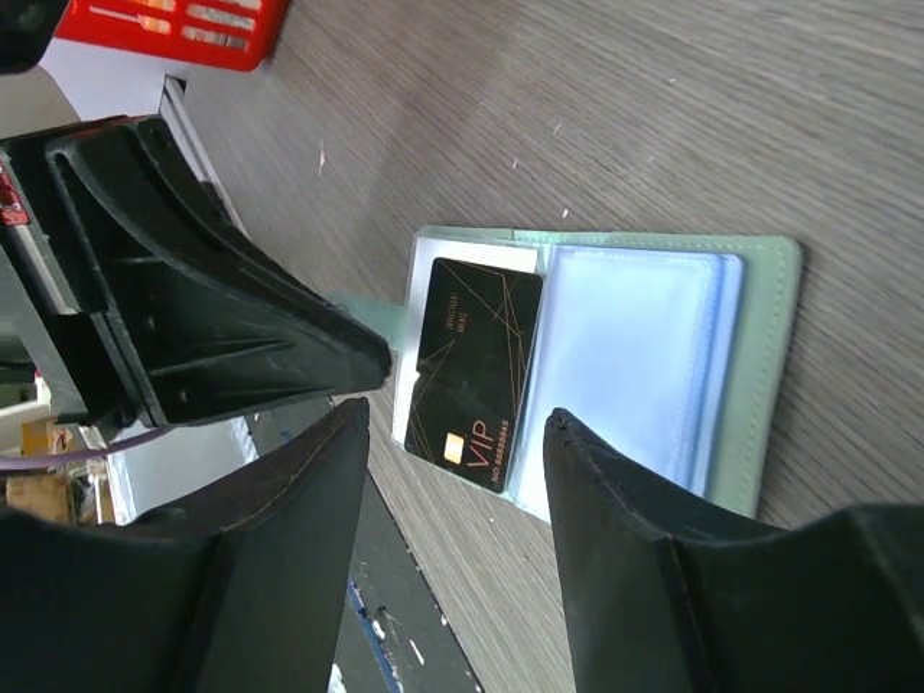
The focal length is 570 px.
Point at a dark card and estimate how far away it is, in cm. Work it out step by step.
Location: (482, 309)
Opposite edges: (454, 473), (488, 268)
Apparent size = √((488 − 454)² + (473 − 268)²) = 208 px
Physical size ≈ 8.4 cm
Depth = focal length × physical size / apparent size = 570 × 8.4 / 208 = 23.0 cm
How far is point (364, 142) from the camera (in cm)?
30.6
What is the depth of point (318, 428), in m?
0.119
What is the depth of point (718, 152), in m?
0.162
